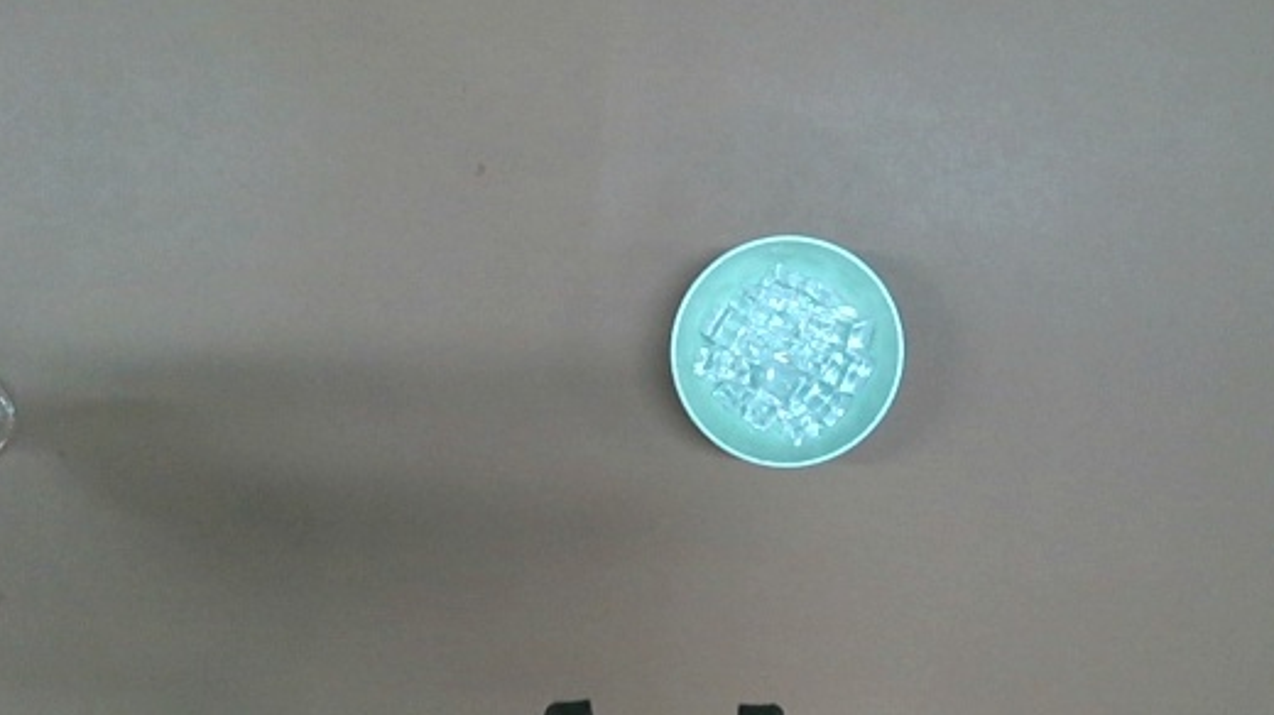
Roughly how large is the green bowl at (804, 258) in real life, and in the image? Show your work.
True span ≈ 13.9 cm
Edge pixels: (787, 236), (787, 466)
Span in the image = 466 − 236 = 230 px
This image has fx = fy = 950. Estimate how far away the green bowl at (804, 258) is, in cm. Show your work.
Distance = focal length × true span ÷ span in the image = 950 × 13.9 ÷ 230 = 57.4 cm
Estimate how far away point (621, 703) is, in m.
0.648
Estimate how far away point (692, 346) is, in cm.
57.7
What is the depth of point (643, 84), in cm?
58.0
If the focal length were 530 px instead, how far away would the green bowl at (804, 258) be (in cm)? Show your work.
Distance = focal length × true span ÷ span in the image = 530 × 13.9 ÷ 230 = 32.0 cm
